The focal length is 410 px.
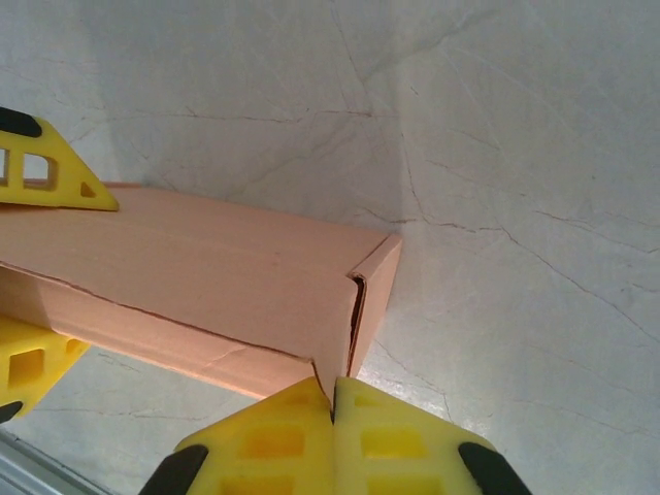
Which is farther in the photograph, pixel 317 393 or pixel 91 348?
pixel 91 348

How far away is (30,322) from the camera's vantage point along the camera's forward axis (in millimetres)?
124

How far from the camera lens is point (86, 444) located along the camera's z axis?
274 millimetres

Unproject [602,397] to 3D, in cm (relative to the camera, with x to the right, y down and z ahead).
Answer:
(12.7, 6.8, 18.4)

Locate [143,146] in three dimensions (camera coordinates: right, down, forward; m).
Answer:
(-0.104, -0.059, 0.232)

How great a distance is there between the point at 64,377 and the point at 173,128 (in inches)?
7.30

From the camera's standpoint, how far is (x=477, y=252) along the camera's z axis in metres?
0.190

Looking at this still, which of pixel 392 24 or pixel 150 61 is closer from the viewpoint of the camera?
pixel 392 24

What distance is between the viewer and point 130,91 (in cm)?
23.0

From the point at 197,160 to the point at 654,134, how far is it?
21.5cm

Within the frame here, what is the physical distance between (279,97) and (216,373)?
5.98 inches

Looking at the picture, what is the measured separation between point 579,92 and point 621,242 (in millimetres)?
67

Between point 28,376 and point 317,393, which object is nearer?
point 317,393

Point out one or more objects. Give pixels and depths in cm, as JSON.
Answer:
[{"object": "paper box", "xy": [197, 279], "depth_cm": 10.4}]

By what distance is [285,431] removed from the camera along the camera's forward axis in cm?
7.0

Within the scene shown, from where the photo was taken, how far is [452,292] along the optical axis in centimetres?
19.6

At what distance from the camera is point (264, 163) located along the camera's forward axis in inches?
8.41

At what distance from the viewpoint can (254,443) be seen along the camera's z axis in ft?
0.227
